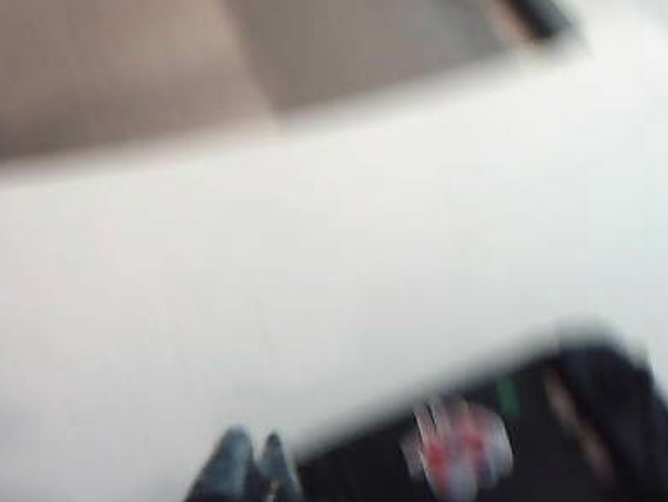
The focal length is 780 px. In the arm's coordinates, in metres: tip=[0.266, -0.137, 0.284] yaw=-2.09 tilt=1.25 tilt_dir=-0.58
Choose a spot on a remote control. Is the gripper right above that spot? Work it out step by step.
Remote control: pixel (521, 461)
Spot straight below the gripper: below the image
Gap right in the image ≈ 0.151 m
Gap up in the image ≈ 0.103 m
Image right, in the arm's axes = (cos(yaw), sin(yaw)) = (cos(-2.09), sin(-2.09)) = (-0.496, -0.868)
Image up, in the arm's axes = (-sin(yaw), cos(yaw)) = (0.868, -0.496)
Move = gap right · image right + gap up · image up = 0.151 · (-0.496, -0.868) + 0.103 · (0.868, -0.496) = (0.015, -0.182) m
Goal = tip + move = (0.266, -0.137) + (0.015, -0.182) = (0.281, -0.319) m
Length of the move = √(0.015² + (-0.182)²) = 0.183 m
Lined up (within 0.02 m)? 0.183 ≥ 0.02, so no
